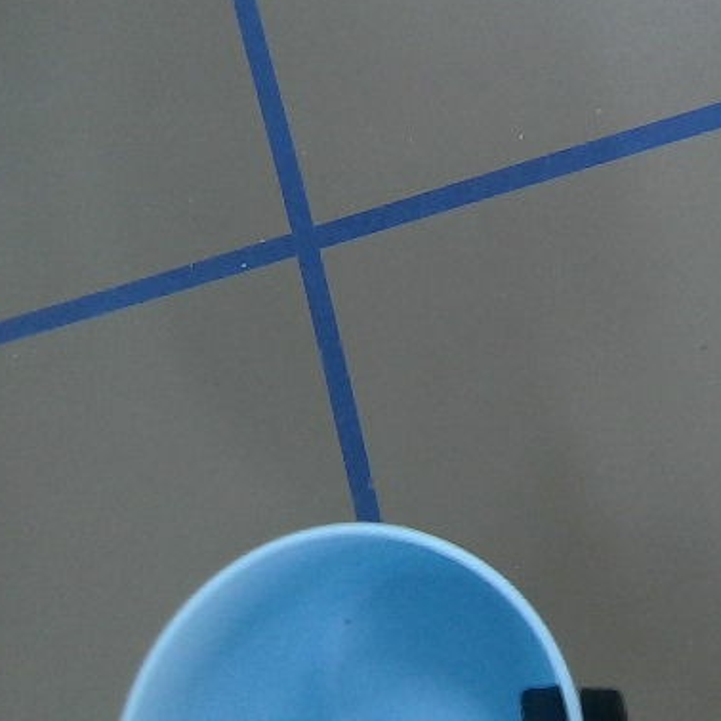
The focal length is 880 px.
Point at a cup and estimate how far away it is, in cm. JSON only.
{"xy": [338, 620], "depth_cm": 21.2}
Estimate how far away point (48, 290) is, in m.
0.386
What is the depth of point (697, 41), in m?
0.348
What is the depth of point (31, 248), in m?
0.390
